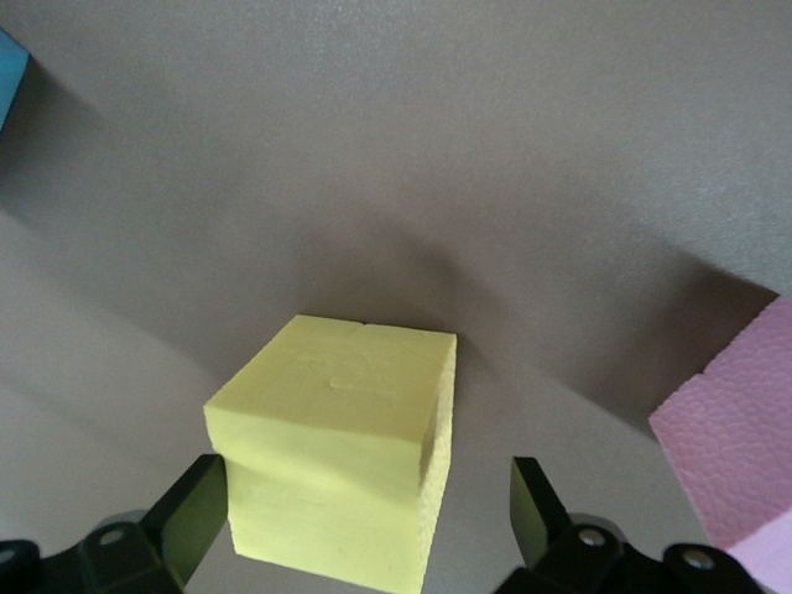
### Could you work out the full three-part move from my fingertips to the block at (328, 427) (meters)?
left by 0.008; up by 0.033; back by 0.036

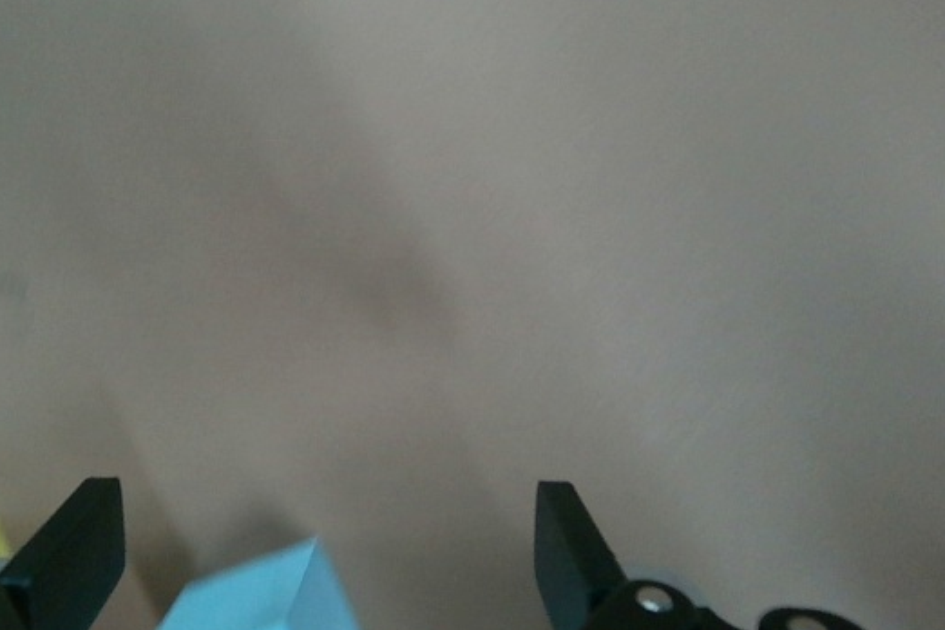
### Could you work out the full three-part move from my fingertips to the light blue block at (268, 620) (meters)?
left by 0.023; down by 0.058; forward by 0.051

